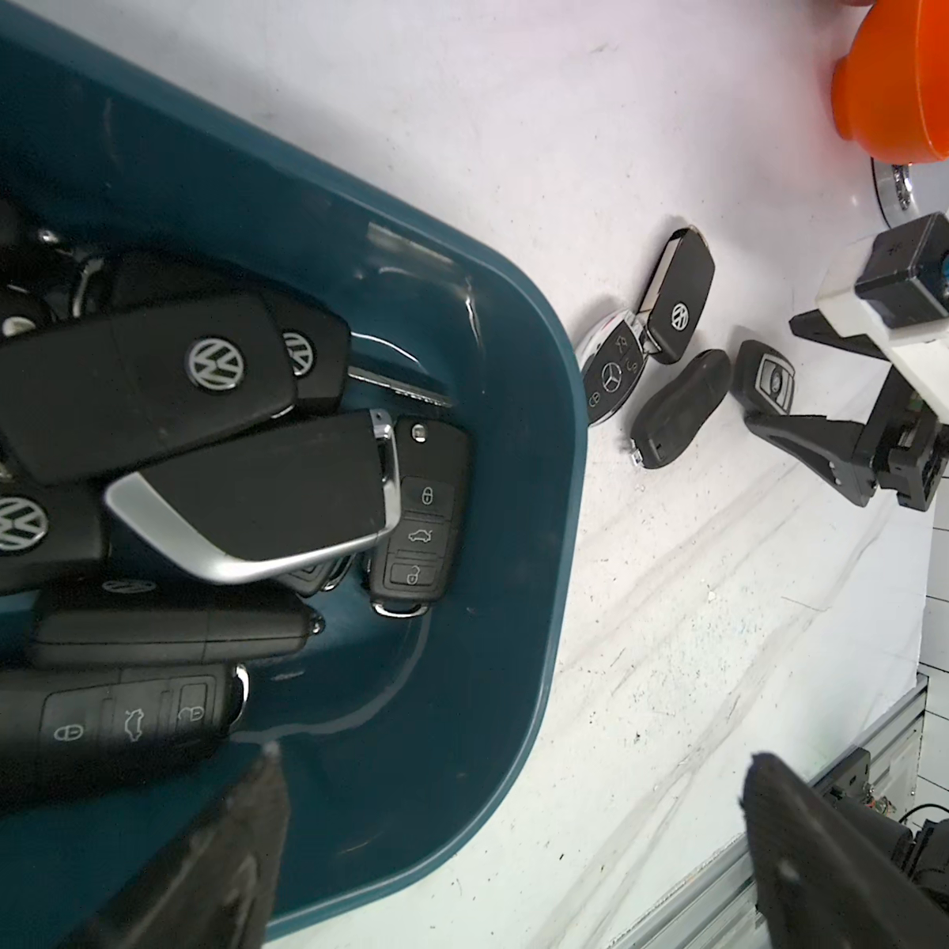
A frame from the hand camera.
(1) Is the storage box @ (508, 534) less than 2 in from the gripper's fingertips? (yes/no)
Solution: no
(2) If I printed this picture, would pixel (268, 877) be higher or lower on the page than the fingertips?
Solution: lower
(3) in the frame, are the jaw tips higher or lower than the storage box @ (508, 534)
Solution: lower
